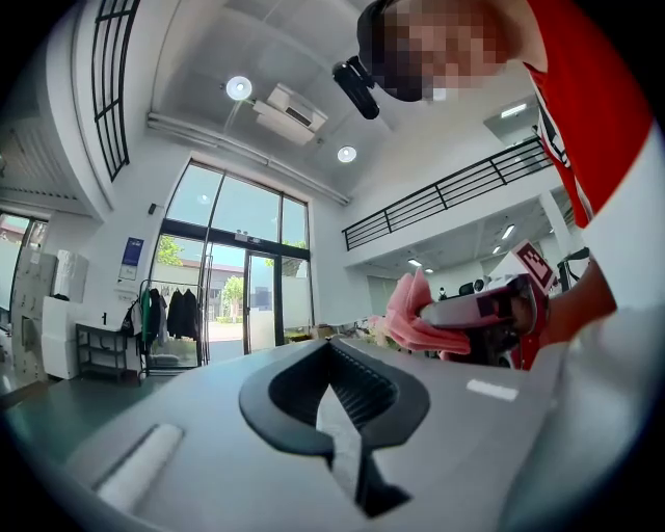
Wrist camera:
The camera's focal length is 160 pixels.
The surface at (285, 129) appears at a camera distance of 3215 mm.
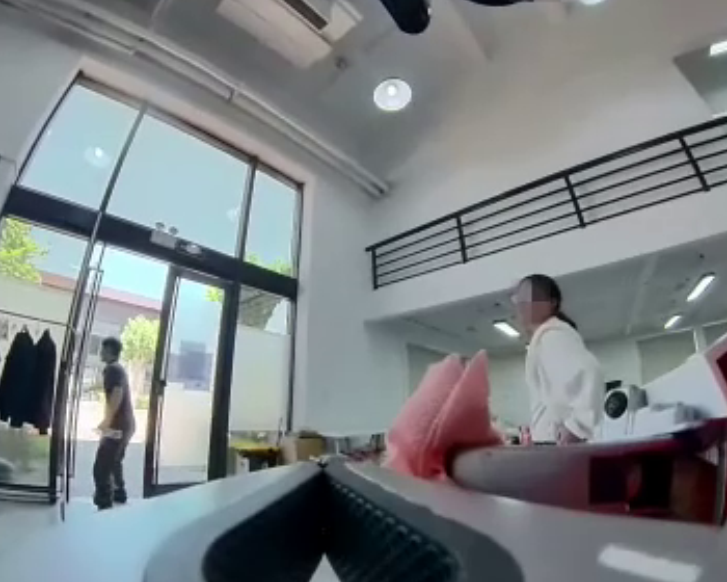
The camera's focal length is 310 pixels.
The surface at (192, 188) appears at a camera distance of 3580 mm.
